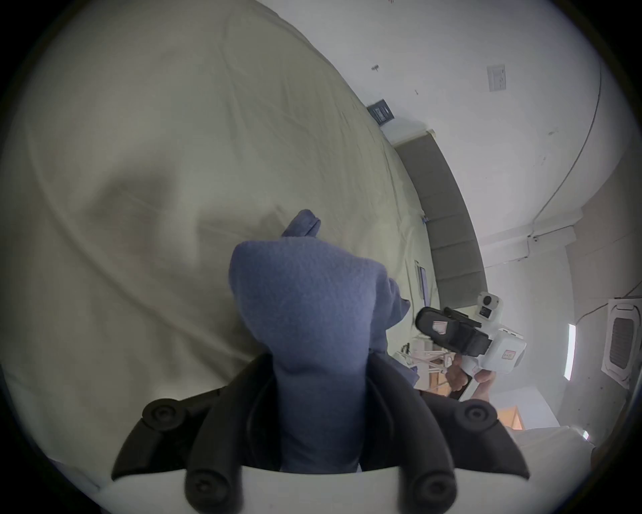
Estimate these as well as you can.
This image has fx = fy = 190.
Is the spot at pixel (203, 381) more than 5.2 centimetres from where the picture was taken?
yep

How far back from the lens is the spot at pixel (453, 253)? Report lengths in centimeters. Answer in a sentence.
In this image, the depth of the spot at pixel (453, 253) is roughly 83.7 centimetres.

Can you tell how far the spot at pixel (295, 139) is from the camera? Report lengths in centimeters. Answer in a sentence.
By my estimate, the spot at pixel (295, 139) is 18.5 centimetres from the camera.

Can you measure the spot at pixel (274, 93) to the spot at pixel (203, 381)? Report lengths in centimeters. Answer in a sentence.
The distance separating the spot at pixel (274, 93) and the spot at pixel (203, 381) is roughly 27.6 centimetres.

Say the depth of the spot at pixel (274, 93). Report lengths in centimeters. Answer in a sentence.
The spot at pixel (274, 93) has a depth from the camera of 16.6 centimetres.

